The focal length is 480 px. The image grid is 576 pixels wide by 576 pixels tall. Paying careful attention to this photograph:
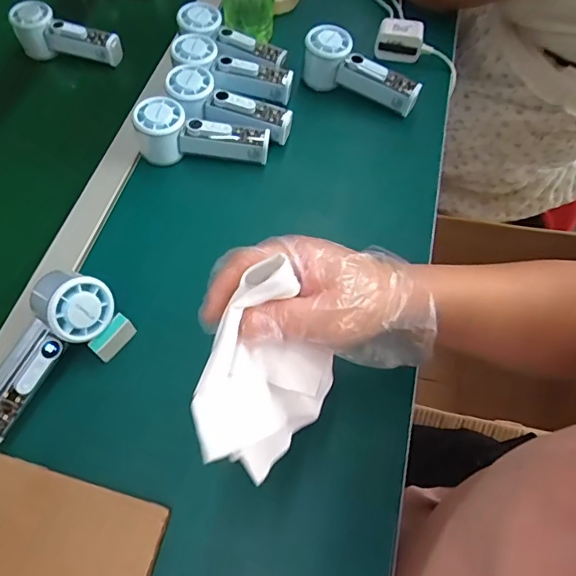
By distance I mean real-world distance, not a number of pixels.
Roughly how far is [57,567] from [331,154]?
563mm

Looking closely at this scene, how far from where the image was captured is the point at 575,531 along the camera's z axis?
9.96 inches

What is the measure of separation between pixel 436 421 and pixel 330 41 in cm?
54.4

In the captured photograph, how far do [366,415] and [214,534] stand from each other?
5.95 inches

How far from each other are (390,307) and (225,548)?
0.23 meters

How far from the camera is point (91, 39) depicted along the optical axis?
2.011 ft

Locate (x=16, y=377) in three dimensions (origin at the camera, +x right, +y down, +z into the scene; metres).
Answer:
(-0.227, 0.074, 0.389)

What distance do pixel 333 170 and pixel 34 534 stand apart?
0.56 m

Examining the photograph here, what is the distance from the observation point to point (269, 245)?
29.0cm

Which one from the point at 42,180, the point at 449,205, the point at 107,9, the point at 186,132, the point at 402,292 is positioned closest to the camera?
the point at 402,292

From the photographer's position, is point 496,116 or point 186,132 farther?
point 496,116

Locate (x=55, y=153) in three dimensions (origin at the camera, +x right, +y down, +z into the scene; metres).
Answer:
(-0.338, -0.196, 0.662)

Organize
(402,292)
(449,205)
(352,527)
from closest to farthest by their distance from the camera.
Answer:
1. (402,292)
2. (352,527)
3. (449,205)

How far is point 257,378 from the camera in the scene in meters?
0.28

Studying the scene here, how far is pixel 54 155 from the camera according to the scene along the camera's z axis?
659mm

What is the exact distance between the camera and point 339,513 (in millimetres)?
396

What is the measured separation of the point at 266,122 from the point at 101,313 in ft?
0.92

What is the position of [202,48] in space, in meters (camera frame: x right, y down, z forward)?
(-0.104, -0.291, 0.553)

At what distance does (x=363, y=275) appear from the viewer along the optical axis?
0.30m

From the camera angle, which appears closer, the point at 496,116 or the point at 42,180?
the point at 42,180

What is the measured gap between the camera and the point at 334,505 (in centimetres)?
39.8

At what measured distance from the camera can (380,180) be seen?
2.400 ft

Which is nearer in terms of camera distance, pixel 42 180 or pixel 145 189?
pixel 145 189
